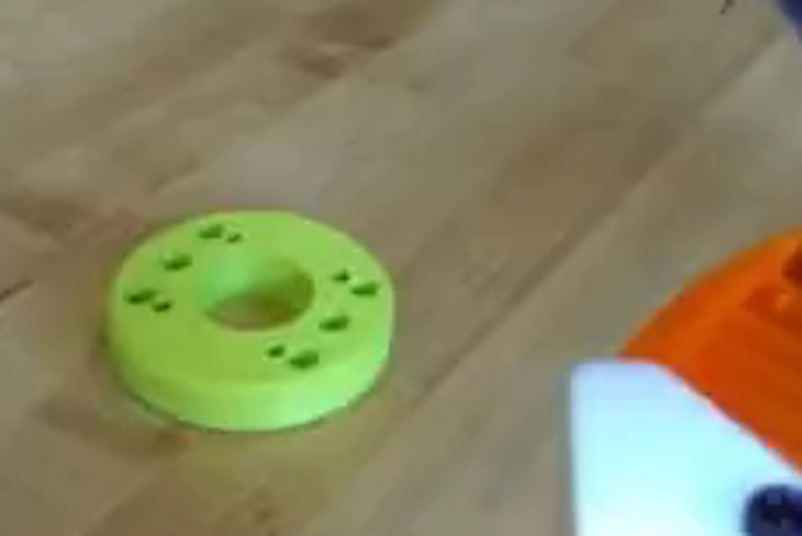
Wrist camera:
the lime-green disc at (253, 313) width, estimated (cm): 8.8
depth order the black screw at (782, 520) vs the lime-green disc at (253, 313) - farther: lime-green disc
